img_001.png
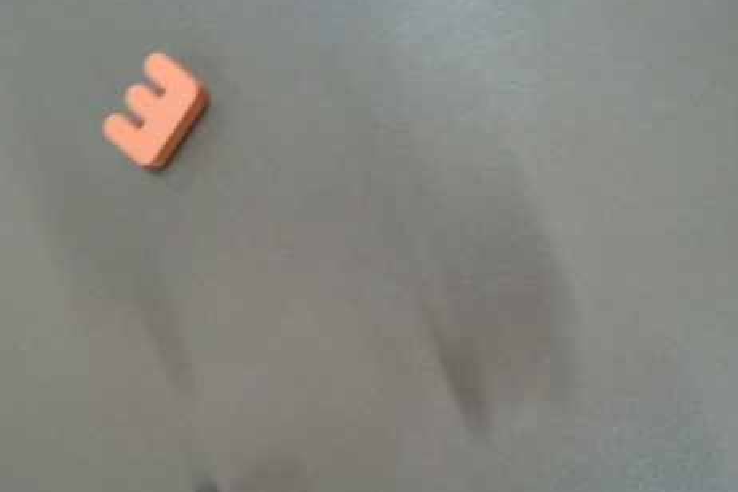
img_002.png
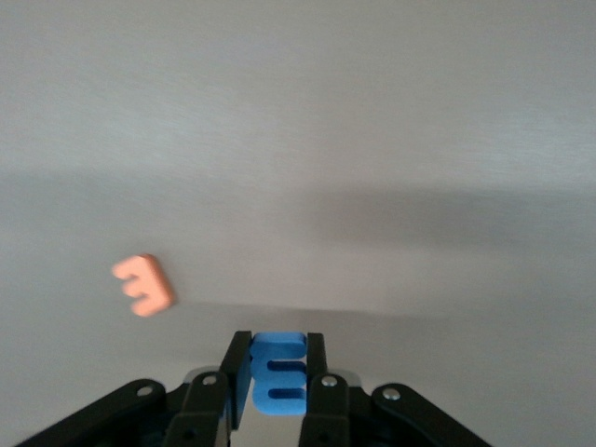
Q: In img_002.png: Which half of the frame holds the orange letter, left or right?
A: left
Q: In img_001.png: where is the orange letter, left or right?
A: left
